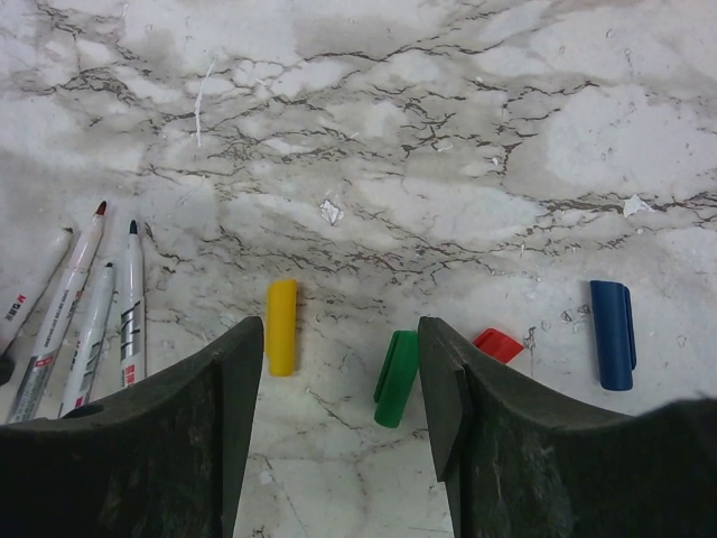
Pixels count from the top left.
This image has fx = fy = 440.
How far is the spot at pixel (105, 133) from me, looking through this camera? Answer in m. 0.217 m
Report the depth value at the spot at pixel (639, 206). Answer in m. 0.171 m
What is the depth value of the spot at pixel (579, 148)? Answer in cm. 17.5 cm
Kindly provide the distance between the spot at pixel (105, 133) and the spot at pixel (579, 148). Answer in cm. 21.9 cm
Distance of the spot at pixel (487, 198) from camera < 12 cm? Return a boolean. false
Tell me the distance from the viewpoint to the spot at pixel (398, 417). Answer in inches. 7.1 in
